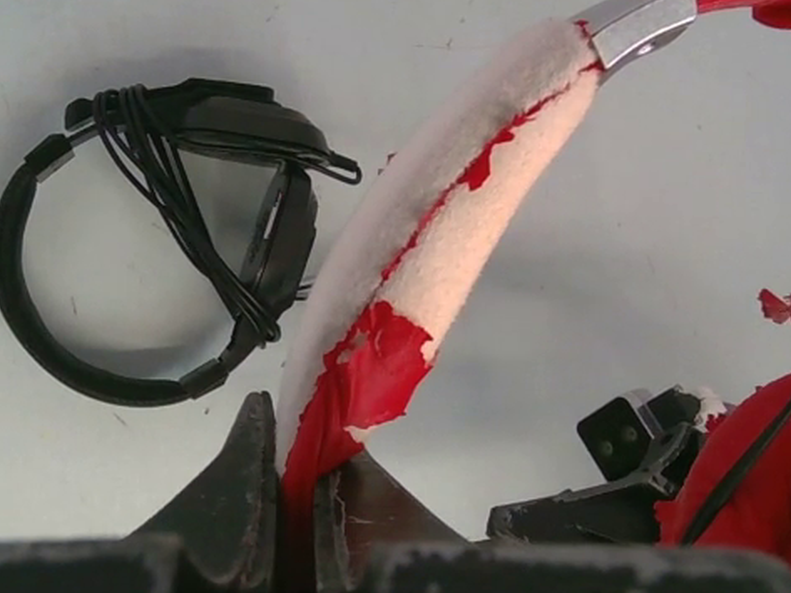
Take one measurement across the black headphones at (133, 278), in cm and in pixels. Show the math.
True size ~ 18.5 cm
Opposite edges: (75, 390), (235, 84)
Size in the image = sqrt((235 - 75)**2 + (390 - 84)**2) = 345 px
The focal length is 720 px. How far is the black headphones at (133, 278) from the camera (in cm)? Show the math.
Distance from the camera = focal length * true size / size in the image = 720 * 18.5 / 345 = 38.6 cm
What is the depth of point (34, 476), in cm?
39.9
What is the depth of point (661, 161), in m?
0.56
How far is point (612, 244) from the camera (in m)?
0.54
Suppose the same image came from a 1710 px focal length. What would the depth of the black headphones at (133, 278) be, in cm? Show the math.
Distance from the camera = focal length * true size / size in the image = 1710 * 18.5 / 345 = 91.7 cm
